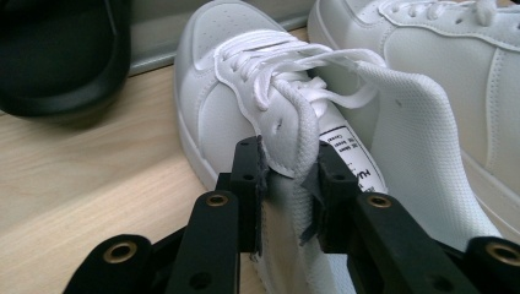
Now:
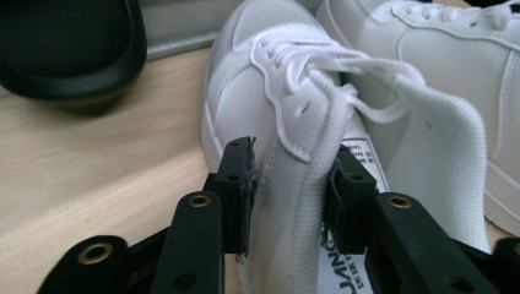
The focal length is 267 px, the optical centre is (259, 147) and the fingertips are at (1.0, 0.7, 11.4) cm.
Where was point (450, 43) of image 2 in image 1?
[435, 42]
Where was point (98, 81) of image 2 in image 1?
[77, 97]
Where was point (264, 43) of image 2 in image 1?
[225, 56]
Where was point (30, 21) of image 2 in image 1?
[26, 46]
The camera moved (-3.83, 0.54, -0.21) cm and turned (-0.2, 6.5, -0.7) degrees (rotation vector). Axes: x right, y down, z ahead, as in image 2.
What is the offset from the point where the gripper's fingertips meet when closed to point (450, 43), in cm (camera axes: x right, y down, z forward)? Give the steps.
Match in image 1: (435, 42)
Lens distortion: small
With the camera's turn undone = (435, 42) rotated by (0.2, -6.5, 0.7) degrees = (396, 50)
Disparity in x = 396 - 450 = -54 px
Pixels from centre = 396 - 259 = 137 px
Depth = (focal length · move right - pixels from centre · move ahead) / disparity = (267 · (-3.83) - 137 · (-0.21)) / (-54) = (-1022.61 - (-28.77)) / (-54) = -993.84 / (-54) = 18.4 cm
Right of the camera = (x - centre x) · depth / focal length = (450 - 259) · 18.4 / 267 = 13.2 cm
Down from the camera = (y - centre y) · depth / focal length = (43 - 147) · 18.4 / 267 = -7.2 cm
Offset = (right, down, depth) - fingertips = (13.2, -7.2, 18.4) - (1.0, 0.7, 11.4) = (12.2, -7.9, 7.0) cm
Between the fingers? no
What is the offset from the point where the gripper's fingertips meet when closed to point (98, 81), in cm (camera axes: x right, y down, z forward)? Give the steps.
Match in image 1: (77, 97)
Lens distortion: small
With the camera's turn undone = (77, 97) rotated by (0.2, -6.5, 0.7) degrees = (29, 89)
Disparity in x = 29 - 98 = -69 px
Pixels from centre = 29 - 259 = -230 px
Depth = (focal length · move right - pixels from centre · move ahead) / disparity = (267 · (-3.83) - (-230) · (-0.21)) / (-69) = (-1022.61 - 48.3) / (-69) = -1070.91 / (-69) = 15.5 cm
Right of the camera ≈ -9.5 cm
Down from the camera ≈ -3.9 cm
Offset = (right, down, depth) - fingertips = (-9.5, -3.9, 15.5) - (1.0, 0.7, 11.4) = (-10.5, -4.6, 4.1) cm
Between the fingers? no
